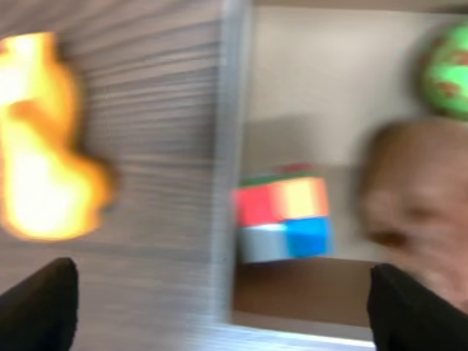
* **the yellow toy located at (37, 137) forward distance from tips along the gripper's axis (mm):** 156
* **the yellow toy located at (37, 137) L-R distance from jaws (mm):** 118 to the left
